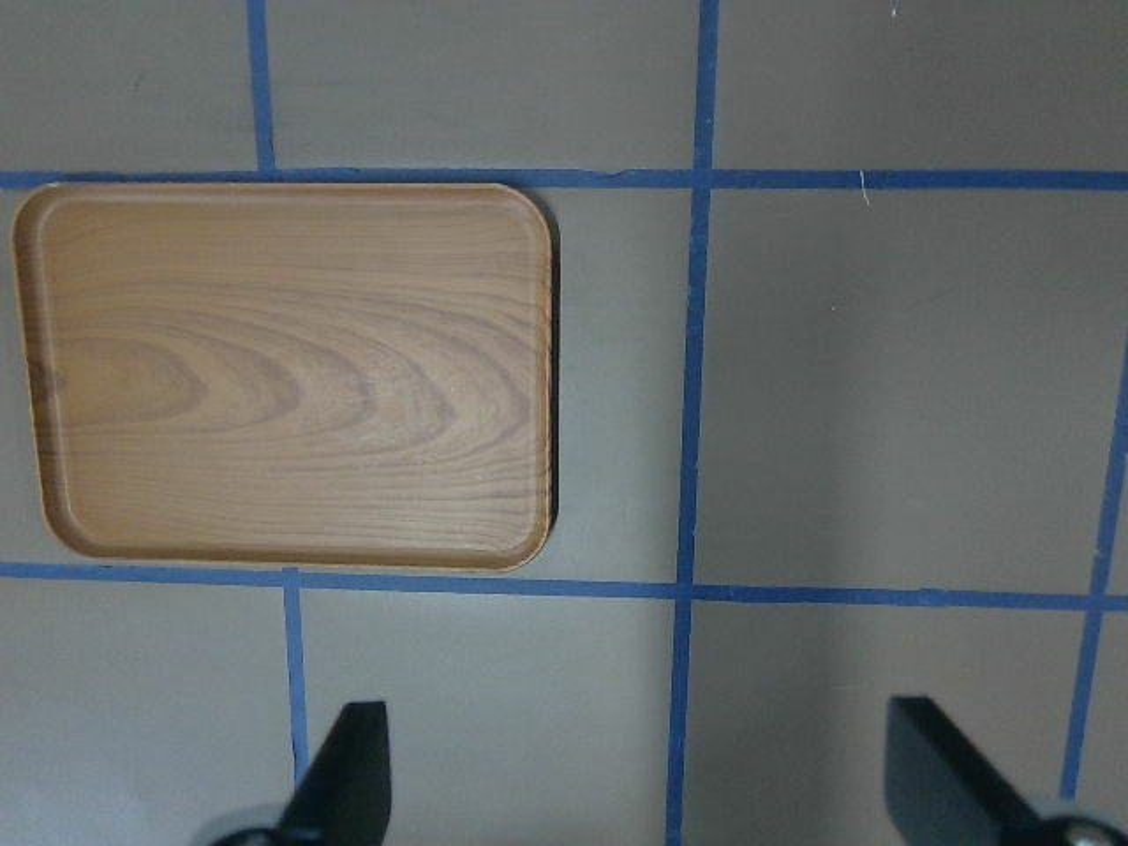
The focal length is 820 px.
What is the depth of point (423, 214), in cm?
45.6
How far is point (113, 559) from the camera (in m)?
0.507
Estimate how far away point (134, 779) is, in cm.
54.1
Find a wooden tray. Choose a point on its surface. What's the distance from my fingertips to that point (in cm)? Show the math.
Where the fingertips would meet: pixel (632, 718), depth: about 16.0 cm
Wooden tray: pixel (279, 371), depth: about 47.8 cm
Forward = object depth - fingertip depth = 47.8 - 16.0 = 31.8 cm
Right of the fingertips: about -18.3 cm
Down from the fingertips: about -8.8 cm
Straight-line distance = sqrt(forward^2 + right^2 + down^2) = sqrt(31.8^2 + (-18.3)^2 + (-8.8)^2) = 37.7 cm
